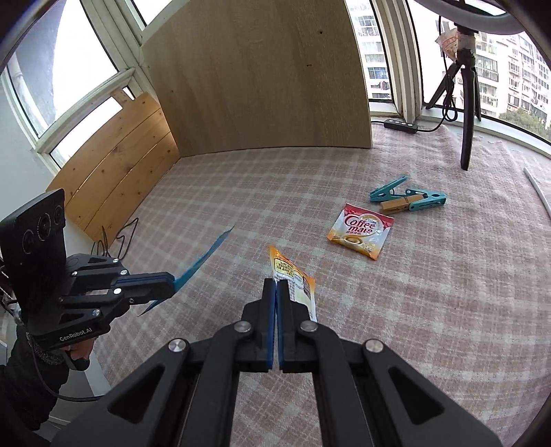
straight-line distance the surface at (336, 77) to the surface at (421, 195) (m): 0.214
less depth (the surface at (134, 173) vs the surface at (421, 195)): surface at (421, 195)
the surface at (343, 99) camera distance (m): 0.275
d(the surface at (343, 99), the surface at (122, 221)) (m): 0.601
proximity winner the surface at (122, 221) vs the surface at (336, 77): surface at (336, 77)
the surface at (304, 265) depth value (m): 0.229
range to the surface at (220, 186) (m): 0.393
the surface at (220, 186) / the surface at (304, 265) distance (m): 0.247
